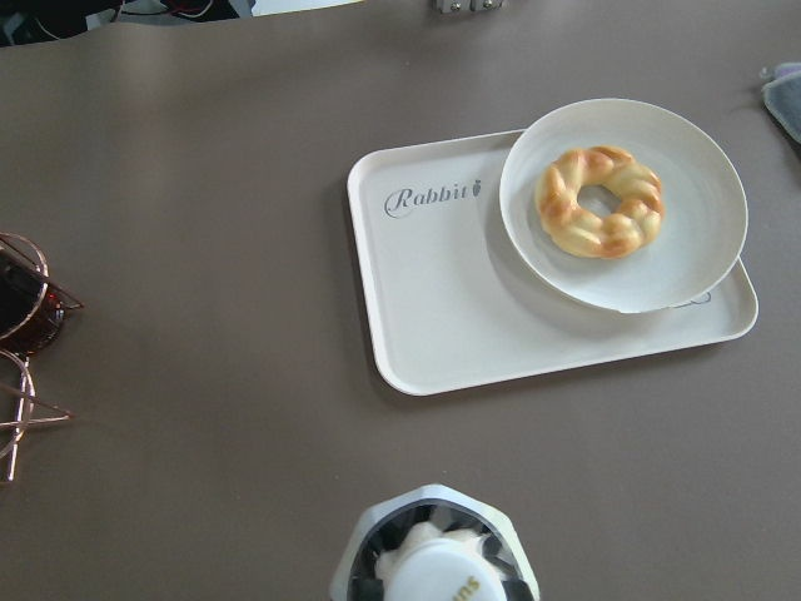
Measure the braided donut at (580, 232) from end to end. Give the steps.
Real size ~ 9.6 cm
Edges: (538, 210), (660, 195)
Size in the image = sqrt((660 - 538)**2 + (210 - 195)**2) = 123 px
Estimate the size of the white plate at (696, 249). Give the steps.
Real size ~ 19.6 cm
Edges: (504, 165), (742, 245)
Size in the image = sqrt((742 - 504)**2 + (245 - 165)**2) = 251 px
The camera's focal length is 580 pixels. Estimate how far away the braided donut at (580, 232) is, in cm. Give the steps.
Depth = focal length * real size / size in the image = 580 * 9.6 / 123 = 45.3 cm
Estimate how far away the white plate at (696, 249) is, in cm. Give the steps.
Depth = focal length * real size / size in the image = 580 * 19.6 / 251 = 45.3 cm
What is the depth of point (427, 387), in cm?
43.7
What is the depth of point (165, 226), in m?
0.490
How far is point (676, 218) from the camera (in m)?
0.486
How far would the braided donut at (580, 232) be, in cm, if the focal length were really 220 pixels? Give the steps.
Depth = focal length * real size / size in the image = 220 * 9.6 / 123 = 17.2 cm
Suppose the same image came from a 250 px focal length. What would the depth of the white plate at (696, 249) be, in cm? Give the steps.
Depth = focal length * real size / size in the image = 250 * 19.6 / 251 = 19.5 cm
